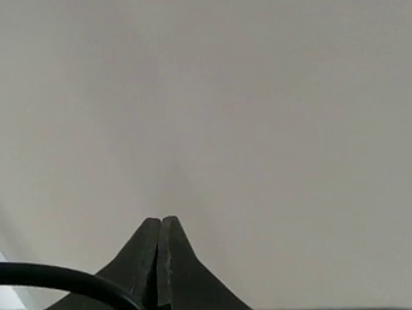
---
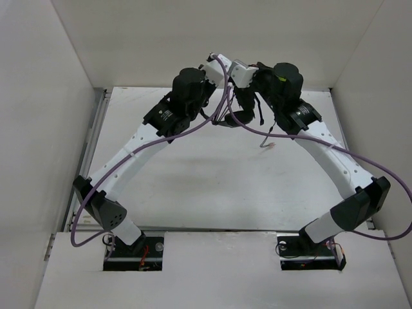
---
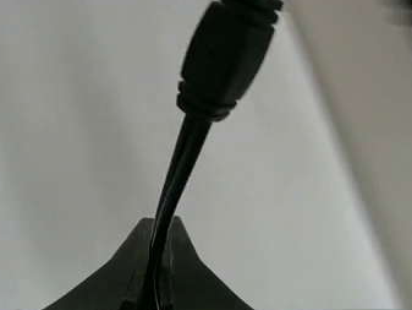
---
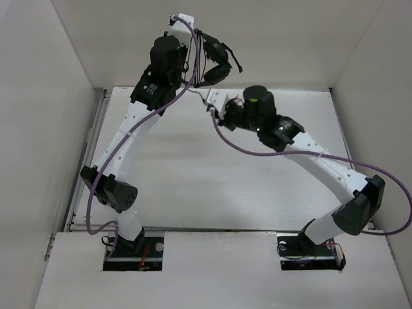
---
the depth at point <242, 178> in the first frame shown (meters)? Close to 0.524 meters.
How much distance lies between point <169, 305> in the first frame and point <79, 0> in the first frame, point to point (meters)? I'd say 0.422 meters.
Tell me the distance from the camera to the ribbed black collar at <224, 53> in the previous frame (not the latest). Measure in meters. 0.096 meters.
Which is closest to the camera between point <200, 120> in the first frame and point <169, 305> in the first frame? Pretty sure it's point <169, 305> in the first frame.
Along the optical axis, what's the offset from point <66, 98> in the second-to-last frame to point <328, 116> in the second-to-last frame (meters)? 0.175 meters more distance.
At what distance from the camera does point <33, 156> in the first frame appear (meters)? Maybe 0.558 meters.
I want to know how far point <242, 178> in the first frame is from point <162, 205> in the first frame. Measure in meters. Somewhere around 0.103 meters.
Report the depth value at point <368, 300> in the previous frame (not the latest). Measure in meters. Around 0.593 meters.
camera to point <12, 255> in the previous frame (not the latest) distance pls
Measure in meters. 0.409 meters, roughly.
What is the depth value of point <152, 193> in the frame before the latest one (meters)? Roughly 0.492 meters.
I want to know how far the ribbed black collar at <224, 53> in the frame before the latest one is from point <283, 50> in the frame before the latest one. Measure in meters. I get 0.573 meters.
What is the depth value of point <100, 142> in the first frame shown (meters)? 0.531 meters.
